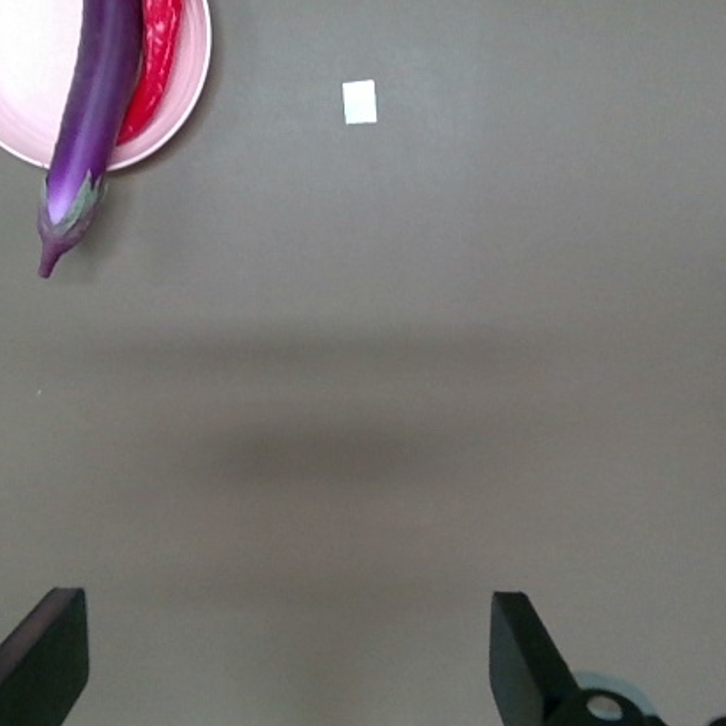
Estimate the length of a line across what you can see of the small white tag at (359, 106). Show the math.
Actual span ~ 3.1 cm
Endpoints: (358, 82), (361, 124)
Span in pixels = sqrt((361 - 358)**2 + (124 - 82)**2) = 42 px
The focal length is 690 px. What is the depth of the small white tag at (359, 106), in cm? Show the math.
Depth = focal length * actual span / span in pixels = 690 * 3.1 / 42 = 50.9 cm
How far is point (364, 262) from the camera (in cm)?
54.5
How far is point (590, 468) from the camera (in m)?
0.580
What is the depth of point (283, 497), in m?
0.585
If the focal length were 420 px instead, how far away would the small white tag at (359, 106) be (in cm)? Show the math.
Depth = focal length * actual span / span in pixels = 420 * 3.1 / 42 = 31.0 cm
